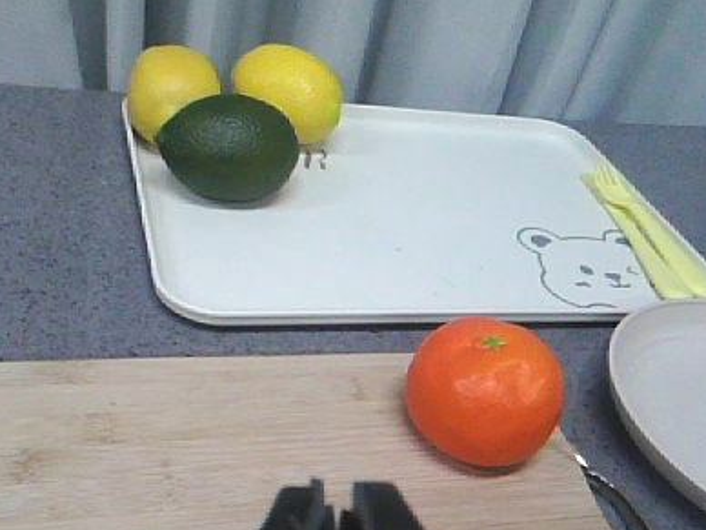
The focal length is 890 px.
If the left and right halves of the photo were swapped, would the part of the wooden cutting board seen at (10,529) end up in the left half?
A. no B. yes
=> A. no
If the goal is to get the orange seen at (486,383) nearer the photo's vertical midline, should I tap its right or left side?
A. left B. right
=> B. right
